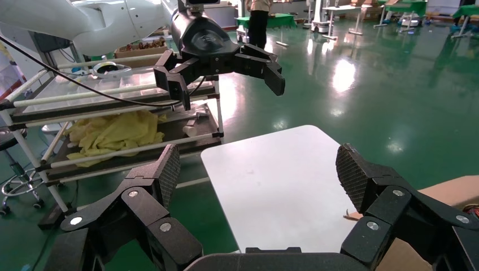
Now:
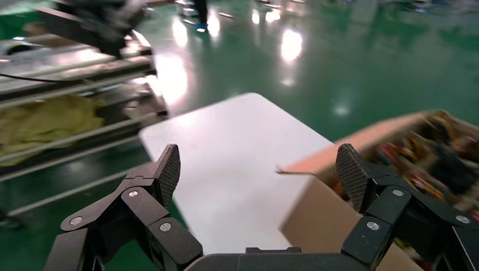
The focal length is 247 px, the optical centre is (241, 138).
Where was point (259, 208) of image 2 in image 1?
[315, 245]
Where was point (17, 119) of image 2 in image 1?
[97, 128]
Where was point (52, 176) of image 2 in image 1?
[112, 180]
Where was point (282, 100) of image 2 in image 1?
[334, 131]
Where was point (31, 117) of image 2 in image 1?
[109, 127]
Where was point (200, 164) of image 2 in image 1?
[256, 190]
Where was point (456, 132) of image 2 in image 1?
out of view
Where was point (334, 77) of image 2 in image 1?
[391, 112]
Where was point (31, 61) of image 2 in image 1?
[118, 79]
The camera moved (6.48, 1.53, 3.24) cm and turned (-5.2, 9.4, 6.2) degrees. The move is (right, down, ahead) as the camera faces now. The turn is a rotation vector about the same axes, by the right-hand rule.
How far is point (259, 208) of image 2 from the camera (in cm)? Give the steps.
Same point in image 1: (315, 245)
Lens distortion: small
Corrected for the turn = (315, 245) rotated by (5.2, -9.4, -6.2) degrees = (280, 210)
Disparity in x = 280 - 259 = 21 px
Pixels from centre = 280 - 241 = 39 px
Depth = (focal length * move right - pixels from centre * move ahead) / disparity = (247 * 6.48 - 39 * 3.24) / 21 = (1600.56 - 126.36) / 21 = 1474.2 / 21 = 70.2 cm
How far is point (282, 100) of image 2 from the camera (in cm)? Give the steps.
Same point in image 1: (334, 131)
Lens distortion: small
Corrected for the turn = (334, 131) rotated by (5.2, -9.4, -6.2) degrees = (288, 102)
Disparity in x = 288 - 282 = 6 px, too small to triangulate
Depth: about 238.8 cm
